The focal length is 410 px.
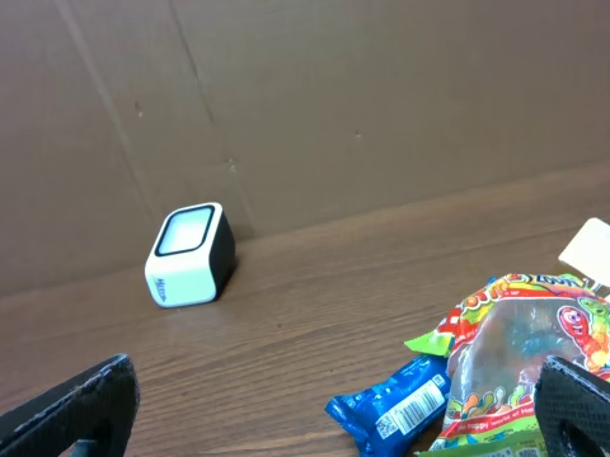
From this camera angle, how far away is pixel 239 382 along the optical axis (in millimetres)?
375

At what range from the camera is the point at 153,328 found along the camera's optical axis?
0.504 m

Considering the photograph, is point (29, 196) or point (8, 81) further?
point (29, 196)

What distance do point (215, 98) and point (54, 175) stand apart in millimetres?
286

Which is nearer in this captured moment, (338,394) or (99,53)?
(338,394)

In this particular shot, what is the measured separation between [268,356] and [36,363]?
1.022 feet

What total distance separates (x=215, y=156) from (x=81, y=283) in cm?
31.7

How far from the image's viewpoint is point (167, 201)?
0.655m

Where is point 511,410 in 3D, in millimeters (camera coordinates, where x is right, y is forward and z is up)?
(110, 210, -97)

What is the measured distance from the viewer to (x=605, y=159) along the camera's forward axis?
1.825ft

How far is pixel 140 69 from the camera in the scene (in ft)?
1.892

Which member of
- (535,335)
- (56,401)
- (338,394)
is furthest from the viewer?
(338,394)

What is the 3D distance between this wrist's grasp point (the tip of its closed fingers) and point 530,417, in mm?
167

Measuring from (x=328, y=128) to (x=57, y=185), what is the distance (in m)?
0.428

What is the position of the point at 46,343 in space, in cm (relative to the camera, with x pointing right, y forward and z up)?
(-32.9, 54.8, -14.7)

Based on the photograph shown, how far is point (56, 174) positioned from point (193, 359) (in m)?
0.410

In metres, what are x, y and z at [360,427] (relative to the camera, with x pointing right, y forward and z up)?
(0.036, 0.265, -0.129)

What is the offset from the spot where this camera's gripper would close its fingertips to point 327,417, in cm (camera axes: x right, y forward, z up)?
(1.1, 21.7, -10.9)

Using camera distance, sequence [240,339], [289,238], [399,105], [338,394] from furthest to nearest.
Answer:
[289,238]
[399,105]
[240,339]
[338,394]

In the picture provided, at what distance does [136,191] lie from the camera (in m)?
0.652

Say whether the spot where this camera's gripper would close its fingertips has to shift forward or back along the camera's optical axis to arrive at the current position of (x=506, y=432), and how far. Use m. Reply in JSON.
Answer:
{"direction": "forward", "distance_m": 0.111}

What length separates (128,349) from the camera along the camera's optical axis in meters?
0.477

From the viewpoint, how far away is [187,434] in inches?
13.35

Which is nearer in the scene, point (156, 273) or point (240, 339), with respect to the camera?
point (240, 339)

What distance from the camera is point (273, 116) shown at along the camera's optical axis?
1.926ft

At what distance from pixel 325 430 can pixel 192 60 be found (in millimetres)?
489

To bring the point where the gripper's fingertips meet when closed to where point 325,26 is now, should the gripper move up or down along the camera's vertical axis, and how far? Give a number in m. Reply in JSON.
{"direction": "up", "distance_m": 0.299}
